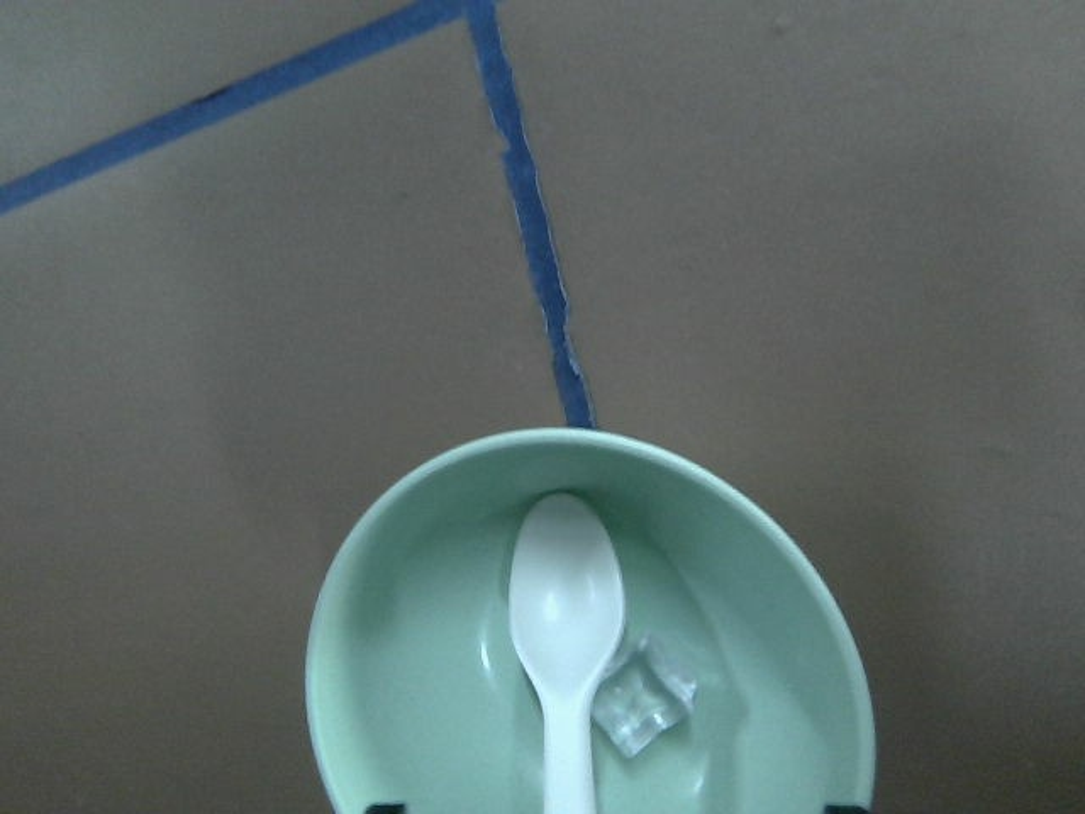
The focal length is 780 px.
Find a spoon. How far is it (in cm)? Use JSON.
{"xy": [567, 597], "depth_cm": 22.1}
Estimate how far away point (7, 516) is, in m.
0.306
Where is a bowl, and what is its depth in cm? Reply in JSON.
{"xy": [419, 699], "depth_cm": 22.7}
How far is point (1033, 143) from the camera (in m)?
0.200
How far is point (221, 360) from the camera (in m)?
0.273
